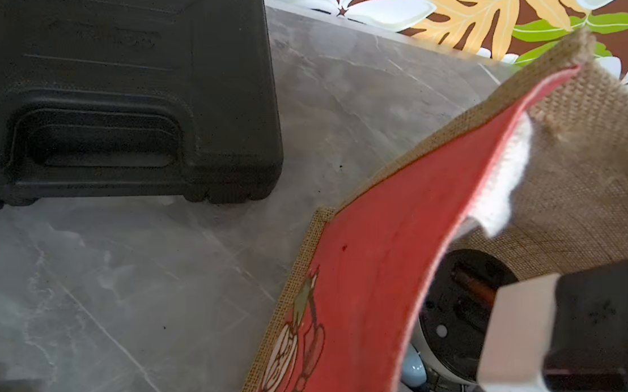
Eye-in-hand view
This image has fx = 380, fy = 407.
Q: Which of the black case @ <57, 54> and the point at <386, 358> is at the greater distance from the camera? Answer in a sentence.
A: Comparing the point at <386, 358> and the black case @ <57, 54>, the more distant object is the black case @ <57, 54>.
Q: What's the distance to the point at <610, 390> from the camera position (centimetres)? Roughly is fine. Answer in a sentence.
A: The point at <610, 390> has a depth from the camera of 7 centimetres.
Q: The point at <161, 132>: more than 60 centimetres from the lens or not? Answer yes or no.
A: No.
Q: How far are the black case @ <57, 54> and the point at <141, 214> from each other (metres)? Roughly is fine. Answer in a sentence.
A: Taking depth into account, the black case @ <57, 54> and the point at <141, 214> are 0.11 metres apart.
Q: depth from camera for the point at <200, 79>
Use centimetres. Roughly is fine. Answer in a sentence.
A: Seen from the camera, the point at <200, 79> lies at a depth of 30 centimetres.
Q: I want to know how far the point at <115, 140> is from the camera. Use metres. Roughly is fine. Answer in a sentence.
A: Looking through the camera, the point at <115, 140> is about 0.29 metres away.
